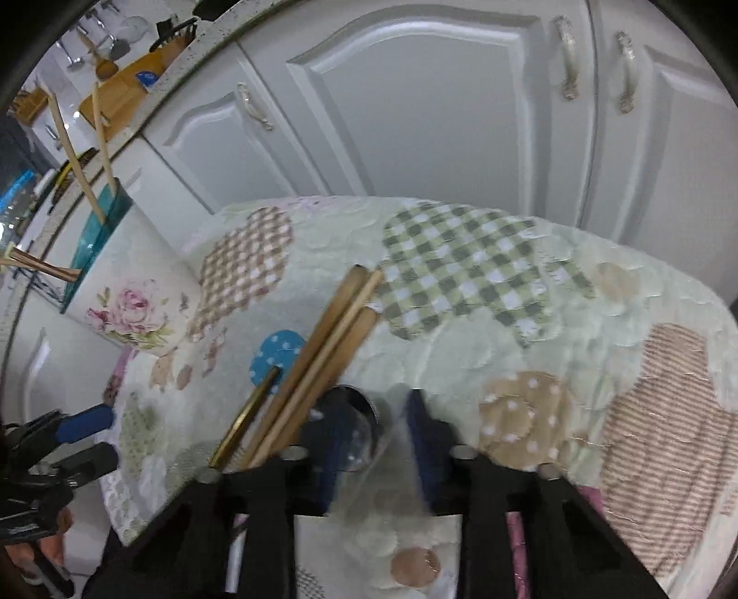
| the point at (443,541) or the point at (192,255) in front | the point at (443,541) |
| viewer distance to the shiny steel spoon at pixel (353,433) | 9.9 cm |
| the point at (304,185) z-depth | 49.6 cm |
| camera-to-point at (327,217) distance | 20.9 cm |
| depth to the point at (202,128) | 39.2 cm |
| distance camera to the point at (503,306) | 12.9 cm |
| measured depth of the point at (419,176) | 39.0 cm |
